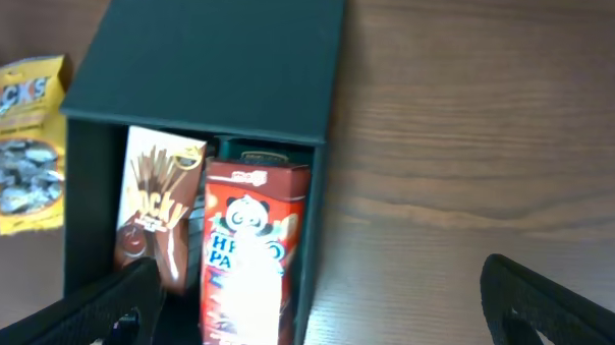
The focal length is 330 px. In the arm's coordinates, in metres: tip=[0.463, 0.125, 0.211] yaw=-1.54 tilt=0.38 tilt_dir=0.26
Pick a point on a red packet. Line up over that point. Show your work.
Red packet: at (254, 192)
Going straight down, the gripper lands at: (337, 183)
Error right in the picture ≈ -0.056 m
Error up in the picture ≈ 0.004 m
Picture right, in the arm's axes = (cos(yaw), sin(yaw)) = (cos(-1.54), sin(-1.54)) = (0.031, -1.000)
Picture up, in the arm's axes = (-sin(yaw), cos(yaw)) = (1.000, 0.031)
Move = error right * picture right + error up * picture up = -0.056 * (0.031, -1.000) + 0.004 * (1.000, 0.031) = (0.002, 0.056) m
Goal = tip + move = (0.463, 0.125) + (0.002, 0.056) = (0.465, 0.181) m
Distance to move = sqrt(0.002^2 + 0.056^2) = 0.056 m
Lined up before moving (within 0.02 m)? 0.056 >= 0.02, so no
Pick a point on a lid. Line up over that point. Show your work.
Lid: at (211, 60)
Going straight down, the gripper lands at: (337, 183)
Error right in the picture ≈ -0.097 m
Error up in the picture ≈ 0.102 m
Picture right, in the arm's axes = (cos(yaw), sin(yaw)) = (cos(-1.54), sin(-1.54)) = (0.031, -1.000)
Picture up, in the arm's axes = (-sin(yaw), cos(yaw)) = (1.000, 0.031)
Move = error right * picture right + error up * picture up = -0.097 * (0.031, -1.000) + 0.102 * (1.000, 0.031) = (0.099, 0.100) m
Goal = tip + move = (0.463, 0.125) + (0.099, 0.100) = (0.562, 0.225) m
Distance to move = sqrt(0.099^2 + 0.100^2) = 0.141 m
Lined up before moving (within 0.02 m)? 0.141 >= 0.02, so no
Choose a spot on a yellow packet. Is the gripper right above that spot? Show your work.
Yellow packet: at (28, 87)
Going straight down, the gripper lands at: (337, 183)
Error right in the picture ≈ -0.297 m
Error up in the picture ≈ 0.090 m
Picture right, in the arm's axes = (cos(yaw), sin(yaw)) = (cos(-1.54), sin(-1.54)) = (0.031, -1.000)
Picture up, in the arm's axes = (-sin(yaw), cos(yaw)) = (1.000, 0.031)
Move = error right * picture right + error up * picture up = -0.297 * (0.031, -1.000) + 0.090 * (1.000, 0.031) = (0.081, 0.300) m
Goal = tip + move = (0.463, 0.125) + (0.081, 0.300) = (0.544, 0.425) m
Distance to move = sqrt(0.081^2 + 0.300^2) = 0.311 m
Lined up (within 0.02 m)? 0.311 >= 0.02, so no
